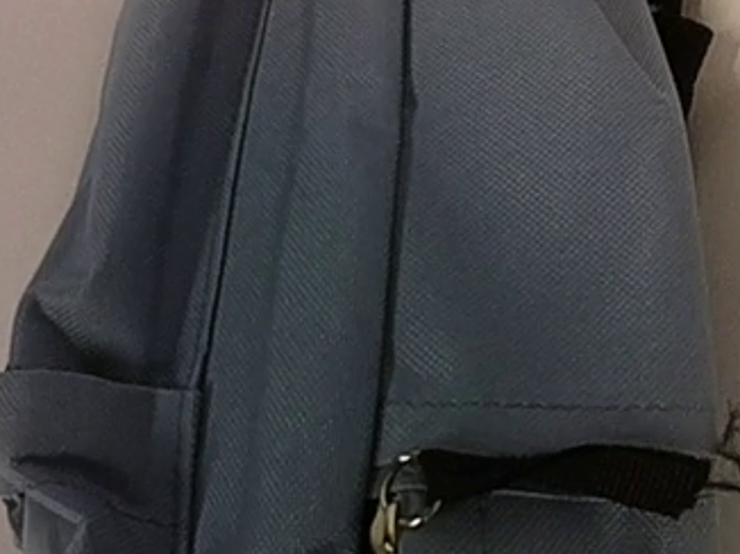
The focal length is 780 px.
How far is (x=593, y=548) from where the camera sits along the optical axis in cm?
14.8

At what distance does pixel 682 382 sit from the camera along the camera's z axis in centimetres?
15.3

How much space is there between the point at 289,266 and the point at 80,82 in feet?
1.831

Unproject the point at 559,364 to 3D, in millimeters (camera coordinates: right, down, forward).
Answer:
(38, 17, 153)

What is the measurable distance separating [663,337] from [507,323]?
3.3 centimetres

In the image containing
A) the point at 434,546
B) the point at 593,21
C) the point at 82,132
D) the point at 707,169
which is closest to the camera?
the point at 434,546

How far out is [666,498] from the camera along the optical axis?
5.77 inches

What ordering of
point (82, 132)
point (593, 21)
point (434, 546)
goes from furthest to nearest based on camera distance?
point (82, 132) > point (593, 21) > point (434, 546)

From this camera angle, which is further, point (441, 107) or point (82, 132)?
point (82, 132)

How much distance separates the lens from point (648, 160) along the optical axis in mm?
158

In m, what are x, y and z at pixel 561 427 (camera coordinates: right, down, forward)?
(0.038, 0.030, 0.150)

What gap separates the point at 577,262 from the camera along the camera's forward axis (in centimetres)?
15.7

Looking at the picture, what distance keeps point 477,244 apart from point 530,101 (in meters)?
0.034

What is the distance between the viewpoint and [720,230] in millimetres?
189

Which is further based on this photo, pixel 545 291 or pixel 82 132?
pixel 82 132

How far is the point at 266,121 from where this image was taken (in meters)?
0.185

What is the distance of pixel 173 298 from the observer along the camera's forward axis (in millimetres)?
186

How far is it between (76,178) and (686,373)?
0.602 m

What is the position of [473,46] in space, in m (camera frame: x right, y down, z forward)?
(0.023, -0.052, 0.171)

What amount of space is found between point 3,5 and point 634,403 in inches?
25.15

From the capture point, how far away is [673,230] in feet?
0.508

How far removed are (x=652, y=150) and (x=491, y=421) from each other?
0.067 metres
